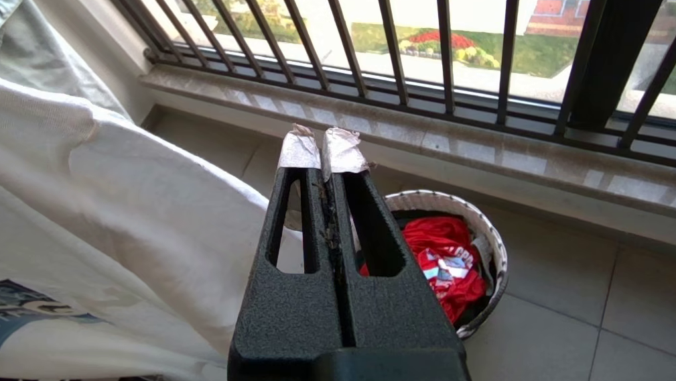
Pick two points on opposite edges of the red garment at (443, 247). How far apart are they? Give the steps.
Real size ≈ 21.3 cm
Edges: (427, 217), (473, 301)
Size in pixels = sqrt((473 - 427)^2 + (301 - 217)^2) = 96 px
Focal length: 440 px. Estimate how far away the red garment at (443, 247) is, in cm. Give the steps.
Depth = focal length * real size / size in pixels = 440 * 21.3 / 96 = 97.6 cm
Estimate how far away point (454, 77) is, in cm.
115.8
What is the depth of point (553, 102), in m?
1.054
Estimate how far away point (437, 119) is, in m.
1.154
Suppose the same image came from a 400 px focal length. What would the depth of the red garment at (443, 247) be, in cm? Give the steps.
Depth = focal length * real size / size in pixels = 400 * 21.3 / 96 = 88.8 cm
